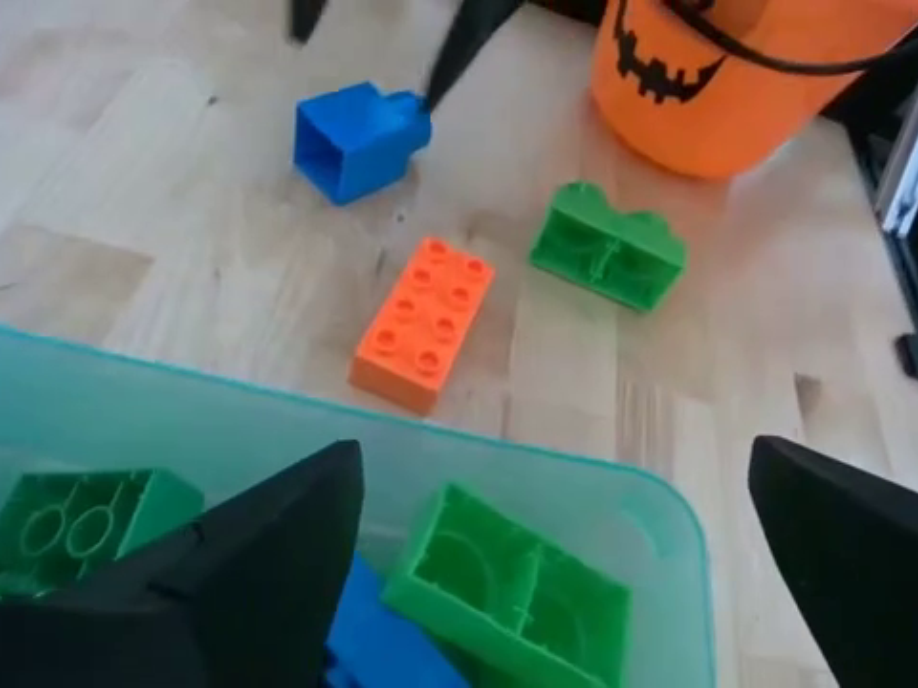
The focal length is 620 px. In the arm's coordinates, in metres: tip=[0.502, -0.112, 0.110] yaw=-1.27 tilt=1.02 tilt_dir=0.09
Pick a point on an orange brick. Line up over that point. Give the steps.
Orange brick: at (408, 346)
Where the gripper would land: (455, 566)
Offset right in the picture: about -0.015 m
Offset up in the picture: about 0.081 m
Picture right, in the arm's axes = (cos(yaw), sin(yaw)) = (cos(-1.27), sin(-1.27)) = (0.296, -0.955)
Picture up, in the arm's axes = (-sin(yaw), cos(yaw)) = (0.955, 0.296)
Move = offset right * picture right + offset up * picture up = -0.015 * (0.296, -0.955) + 0.081 * (0.955, 0.296) = (0.073, 0.038) m
Target = tip + move = (0.502, -0.112) + (0.073, 0.038) = (0.575, -0.074) m
Distance to move = sqrt(0.073^2 + 0.038^2) = 0.082 m
Already lined up (within 0.02 m)? 0.082 >= 0.02, so no
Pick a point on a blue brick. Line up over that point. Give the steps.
Blue brick: at (362, 127)
Where the gripper would land: (455, 566)
Offset right in the picture: about -0.046 m
Offset up in the picture: about 0.173 m
Picture right, in the arm's axes = (cos(yaw), sin(yaw)) = (cos(-1.27), sin(-1.27)) = (0.296, -0.955)
Picture up, in the arm's axes = (-sin(yaw), cos(yaw)) = (0.955, 0.296)
Move = offset right * picture right + offset up * picture up = -0.046 * (0.296, -0.955) + 0.173 * (0.955, 0.296) = (0.152, 0.095) m
Target = tip + move = (0.502, -0.112) + (0.152, 0.095) = (0.654, -0.017) m
Distance to move = sqrt(0.152^2 + 0.095^2) = 0.179 m
Already lined up (within 0.02 m)? 0.179 >= 0.02, so no
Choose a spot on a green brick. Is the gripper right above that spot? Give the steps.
Green brick: at (609, 249)
Where the gripper would land: (455, 566)
Offset right in the picture: about 0.065 m
Offset up in the picture: about 0.144 m
Picture right, in the arm's axes = (cos(yaw), sin(yaw)) = (cos(-1.27), sin(-1.27)) = (0.296, -0.955)
Picture up, in the arm's axes = (-sin(yaw), cos(yaw)) = (0.955, 0.296)
Move = offset right * picture right + offset up * picture up = 0.065 * (0.296, -0.955) + 0.144 * (0.955, 0.296) = (0.157, -0.019) m
Target = tip + move = (0.502, -0.112) + (0.157, -0.019) = (0.659, -0.131) m
Distance to move = sqrt(0.157^2 + (-0.019)^2) = 0.158 m
Lined up (within 0.02 m)? 0.158 >= 0.02, so no
